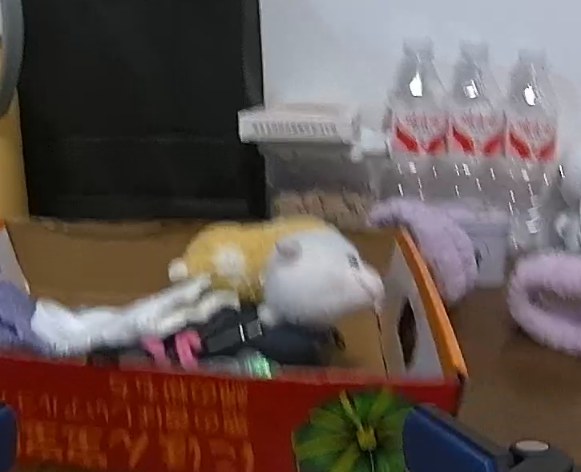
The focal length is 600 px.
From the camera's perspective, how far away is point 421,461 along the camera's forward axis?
125 mm

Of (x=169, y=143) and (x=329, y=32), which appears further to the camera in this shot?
(x=329, y=32)

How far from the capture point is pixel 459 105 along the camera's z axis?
1.980 ft

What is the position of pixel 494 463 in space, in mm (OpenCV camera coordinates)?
(38, 40, 98)

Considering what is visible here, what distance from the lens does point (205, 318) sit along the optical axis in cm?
28.0

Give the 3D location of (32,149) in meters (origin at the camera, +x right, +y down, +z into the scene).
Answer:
(-0.271, -0.095, 0.587)

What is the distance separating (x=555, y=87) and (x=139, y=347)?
55.9 centimetres

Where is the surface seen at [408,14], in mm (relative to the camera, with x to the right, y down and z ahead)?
(134, -242, 616)

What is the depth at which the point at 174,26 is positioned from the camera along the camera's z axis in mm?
538

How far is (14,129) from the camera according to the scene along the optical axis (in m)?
0.49

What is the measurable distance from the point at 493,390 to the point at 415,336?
8.3 centimetres

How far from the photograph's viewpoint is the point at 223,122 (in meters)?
0.55

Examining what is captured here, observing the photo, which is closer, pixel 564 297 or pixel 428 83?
pixel 564 297

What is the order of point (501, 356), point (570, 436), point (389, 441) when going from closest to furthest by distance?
point (389, 441) < point (570, 436) < point (501, 356)

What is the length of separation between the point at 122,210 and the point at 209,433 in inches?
15.27

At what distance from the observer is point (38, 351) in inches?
11.51

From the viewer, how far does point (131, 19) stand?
0.55 metres

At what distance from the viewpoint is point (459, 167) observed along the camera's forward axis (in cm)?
60.5

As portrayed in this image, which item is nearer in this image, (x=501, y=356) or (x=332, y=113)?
(x=501, y=356)

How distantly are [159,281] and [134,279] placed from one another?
2.2 cm

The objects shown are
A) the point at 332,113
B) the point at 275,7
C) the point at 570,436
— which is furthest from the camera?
the point at 275,7

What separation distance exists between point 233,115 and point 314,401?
0.36m

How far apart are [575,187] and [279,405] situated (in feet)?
1.59
